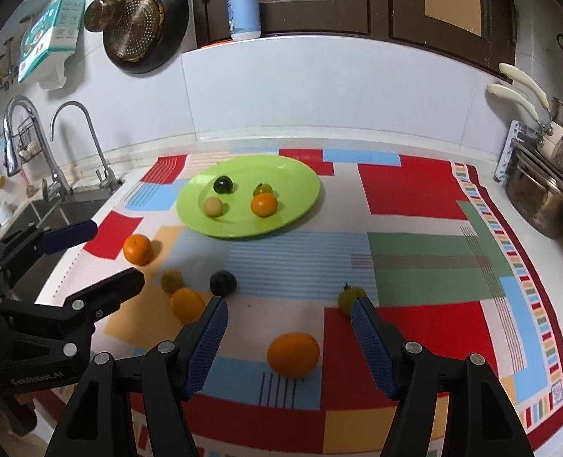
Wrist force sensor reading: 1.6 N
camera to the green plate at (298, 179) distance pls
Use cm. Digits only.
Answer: 36.7
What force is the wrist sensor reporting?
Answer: The wrist sensor is reporting a force of 1.6 N.
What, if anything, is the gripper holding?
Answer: The gripper isn't holding anything.
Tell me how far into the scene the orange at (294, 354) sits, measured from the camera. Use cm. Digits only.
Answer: 15.1
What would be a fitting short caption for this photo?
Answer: Fruit on a colourful patchwork-patterned kitchen counter
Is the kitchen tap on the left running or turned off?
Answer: Turned off
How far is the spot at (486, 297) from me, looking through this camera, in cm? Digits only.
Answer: 19.2
